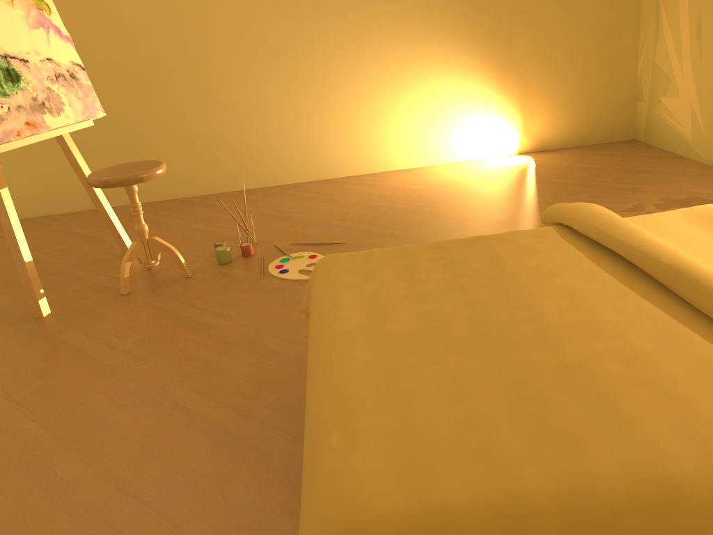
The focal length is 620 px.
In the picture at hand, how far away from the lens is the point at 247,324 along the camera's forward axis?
2.42 metres

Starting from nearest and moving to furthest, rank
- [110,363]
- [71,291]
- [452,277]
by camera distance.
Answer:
[452,277], [110,363], [71,291]

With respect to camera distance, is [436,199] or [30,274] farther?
[436,199]

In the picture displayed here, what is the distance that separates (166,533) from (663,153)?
154 inches

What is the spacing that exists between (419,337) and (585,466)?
471mm

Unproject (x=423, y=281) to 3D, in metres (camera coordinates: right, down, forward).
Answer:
(0.17, 0.03, 1.54)

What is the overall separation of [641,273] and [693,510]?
0.74 m

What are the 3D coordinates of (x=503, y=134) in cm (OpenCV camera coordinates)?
(108, -97, 453)

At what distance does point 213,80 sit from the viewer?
4.28 m

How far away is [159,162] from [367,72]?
1.97m

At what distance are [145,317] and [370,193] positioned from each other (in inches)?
74.2

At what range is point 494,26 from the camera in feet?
14.0

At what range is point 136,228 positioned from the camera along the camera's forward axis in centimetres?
289

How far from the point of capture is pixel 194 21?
4135 millimetres

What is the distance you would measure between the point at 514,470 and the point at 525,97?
400cm

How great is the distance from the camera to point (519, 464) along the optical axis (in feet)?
2.90

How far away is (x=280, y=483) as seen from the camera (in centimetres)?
154

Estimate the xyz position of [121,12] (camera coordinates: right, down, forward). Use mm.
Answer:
(-1556, -1690, 4090)

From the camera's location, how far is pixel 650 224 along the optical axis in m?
1.73

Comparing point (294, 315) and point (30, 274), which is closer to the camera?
point (294, 315)

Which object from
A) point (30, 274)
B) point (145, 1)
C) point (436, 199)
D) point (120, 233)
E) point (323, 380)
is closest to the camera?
point (323, 380)

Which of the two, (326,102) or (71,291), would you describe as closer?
(71,291)

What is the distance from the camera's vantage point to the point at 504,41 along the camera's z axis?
430 cm
